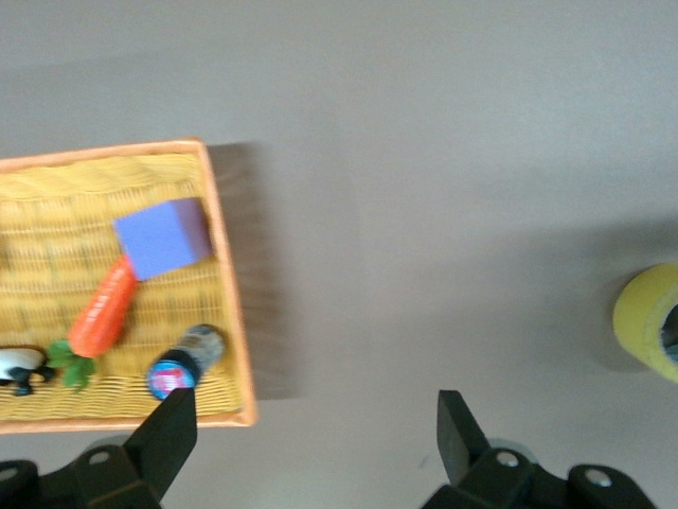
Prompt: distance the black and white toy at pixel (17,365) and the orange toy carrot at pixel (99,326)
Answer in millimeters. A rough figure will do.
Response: 114

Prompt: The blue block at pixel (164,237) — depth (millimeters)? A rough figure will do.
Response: 376

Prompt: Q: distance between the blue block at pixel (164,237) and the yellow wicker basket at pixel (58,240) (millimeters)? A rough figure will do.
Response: 171

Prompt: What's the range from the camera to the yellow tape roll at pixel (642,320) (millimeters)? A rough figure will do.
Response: 379

